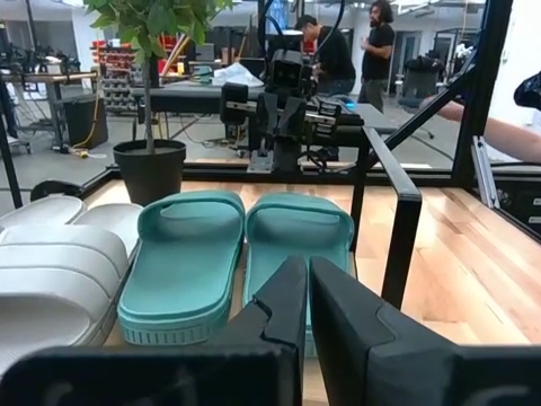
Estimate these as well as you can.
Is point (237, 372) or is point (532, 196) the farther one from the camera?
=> point (532, 196)
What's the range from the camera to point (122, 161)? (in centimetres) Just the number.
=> 57.7
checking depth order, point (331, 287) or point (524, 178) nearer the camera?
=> point (331, 287)
